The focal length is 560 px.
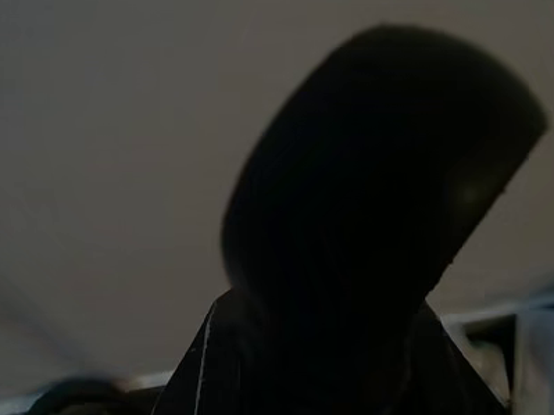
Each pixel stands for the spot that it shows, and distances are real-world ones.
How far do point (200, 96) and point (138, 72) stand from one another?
3.4cm

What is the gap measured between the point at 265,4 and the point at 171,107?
71mm

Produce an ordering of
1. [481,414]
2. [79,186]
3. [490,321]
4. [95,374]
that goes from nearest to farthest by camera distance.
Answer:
1. [481,414]
2. [79,186]
3. [95,374]
4. [490,321]

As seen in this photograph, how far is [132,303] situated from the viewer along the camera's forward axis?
0.441m

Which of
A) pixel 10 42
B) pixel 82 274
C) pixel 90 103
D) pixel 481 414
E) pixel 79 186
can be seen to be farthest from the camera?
pixel 82 274

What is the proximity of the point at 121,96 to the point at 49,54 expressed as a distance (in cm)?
3.9

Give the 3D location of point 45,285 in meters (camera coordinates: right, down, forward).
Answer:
(-0.160, 0.053, 0.384)

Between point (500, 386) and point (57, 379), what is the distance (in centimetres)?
53.9

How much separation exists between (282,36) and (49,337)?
1.090 ft

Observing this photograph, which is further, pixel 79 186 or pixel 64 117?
pixel 79 186

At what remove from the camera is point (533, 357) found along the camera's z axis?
744 millimetres

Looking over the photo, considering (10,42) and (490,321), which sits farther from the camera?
(490,321)

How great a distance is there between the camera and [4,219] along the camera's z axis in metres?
0.315

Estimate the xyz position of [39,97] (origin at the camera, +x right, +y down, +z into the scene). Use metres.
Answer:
(-0.107, -0.050, 0.250)

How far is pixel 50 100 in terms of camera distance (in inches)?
9.97

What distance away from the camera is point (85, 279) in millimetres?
392

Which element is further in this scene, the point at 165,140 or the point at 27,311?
the point at 27,311

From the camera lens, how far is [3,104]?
24.9cm

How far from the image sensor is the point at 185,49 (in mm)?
248

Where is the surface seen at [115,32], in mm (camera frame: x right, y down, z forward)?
(-67, -73, 232)

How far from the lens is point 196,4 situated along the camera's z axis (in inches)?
9.08

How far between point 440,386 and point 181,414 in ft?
0.111

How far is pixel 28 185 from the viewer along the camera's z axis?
29.6cm
